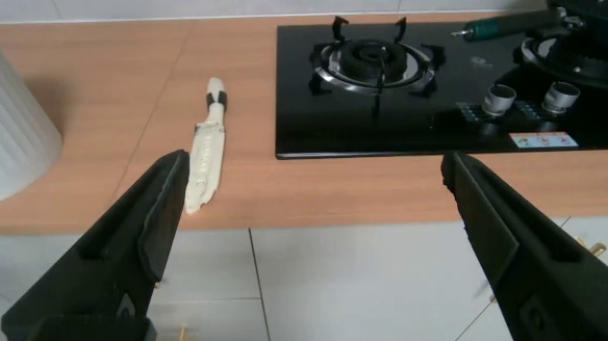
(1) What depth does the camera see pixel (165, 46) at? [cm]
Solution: 61.2 centimetres
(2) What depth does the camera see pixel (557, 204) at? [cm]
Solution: 39.0 centimetres
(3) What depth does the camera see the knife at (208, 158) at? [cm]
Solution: 40.1 centimetres
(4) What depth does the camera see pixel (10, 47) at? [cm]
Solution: 61.2 centimetres
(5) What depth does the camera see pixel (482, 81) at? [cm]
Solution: 53.3 centimetres
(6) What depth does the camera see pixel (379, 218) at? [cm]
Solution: 37.8 centimetres
